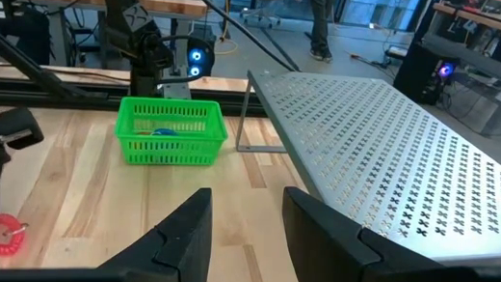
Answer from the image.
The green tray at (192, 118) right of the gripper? No
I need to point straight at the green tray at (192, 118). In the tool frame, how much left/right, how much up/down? Left 6 cm, down 7 cm.
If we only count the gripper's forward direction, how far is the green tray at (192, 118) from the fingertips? Approx. 41 cm.
